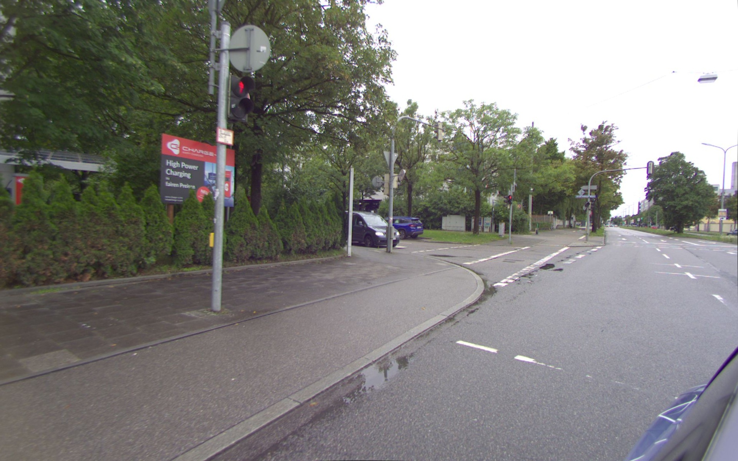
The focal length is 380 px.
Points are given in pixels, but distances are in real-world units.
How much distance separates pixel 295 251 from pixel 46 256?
5.66m

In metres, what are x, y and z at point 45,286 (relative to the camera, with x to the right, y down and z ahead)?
(-4.60, 0.83, 5.51)

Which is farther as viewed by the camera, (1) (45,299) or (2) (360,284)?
(2) (360,284)

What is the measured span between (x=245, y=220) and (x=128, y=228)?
2.53m

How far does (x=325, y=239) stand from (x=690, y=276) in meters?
10.3

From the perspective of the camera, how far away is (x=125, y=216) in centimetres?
639

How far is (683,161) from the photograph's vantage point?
52.1 m

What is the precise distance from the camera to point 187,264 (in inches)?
301

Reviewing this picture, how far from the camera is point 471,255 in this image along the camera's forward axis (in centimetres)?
1581

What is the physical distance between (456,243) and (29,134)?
2062 cm

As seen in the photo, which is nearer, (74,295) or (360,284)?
(74,295)

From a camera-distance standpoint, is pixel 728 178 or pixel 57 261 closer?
pixel 57 261

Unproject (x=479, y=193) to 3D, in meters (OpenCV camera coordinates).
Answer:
(9.04, -2.51, 30.01)

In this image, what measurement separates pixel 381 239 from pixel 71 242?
14.5 meters

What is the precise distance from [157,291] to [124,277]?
980 mm

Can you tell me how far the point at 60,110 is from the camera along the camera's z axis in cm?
671

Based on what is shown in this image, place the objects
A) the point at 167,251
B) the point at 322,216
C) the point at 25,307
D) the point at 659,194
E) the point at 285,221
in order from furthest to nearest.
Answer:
1. the point at 659,194
2. the point at 322,216
3. the point at 285,221
4. the point at 167,251
5. the point at 25,307

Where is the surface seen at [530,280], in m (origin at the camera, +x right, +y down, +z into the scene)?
(4.16, 1.32, 9.53)

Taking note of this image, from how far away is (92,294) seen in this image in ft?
18.1

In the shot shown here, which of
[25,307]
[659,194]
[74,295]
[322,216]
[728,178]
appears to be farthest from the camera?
[659,194]

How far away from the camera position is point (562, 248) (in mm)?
20994

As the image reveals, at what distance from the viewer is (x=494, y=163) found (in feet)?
96.4

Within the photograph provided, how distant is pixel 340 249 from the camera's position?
12.7m
